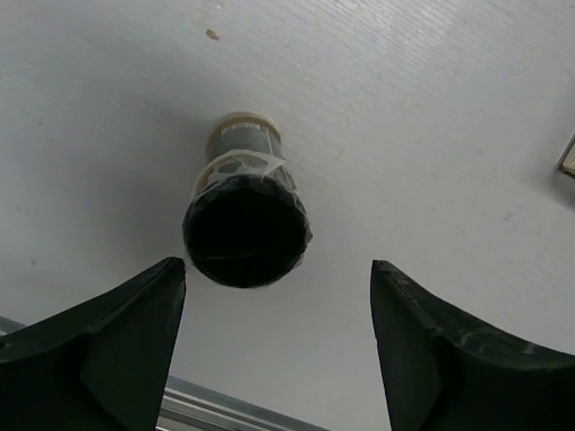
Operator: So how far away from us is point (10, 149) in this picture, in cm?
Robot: 23 centimetres.
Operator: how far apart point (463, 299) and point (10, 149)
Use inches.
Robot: About 11 inches apart.
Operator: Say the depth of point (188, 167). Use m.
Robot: Somewhere near 0.24 metres.
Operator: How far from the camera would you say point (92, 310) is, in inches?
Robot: Its depth is about 4 inches.
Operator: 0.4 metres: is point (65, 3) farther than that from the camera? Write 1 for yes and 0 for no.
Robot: 0
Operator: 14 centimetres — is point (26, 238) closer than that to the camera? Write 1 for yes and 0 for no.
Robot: 0
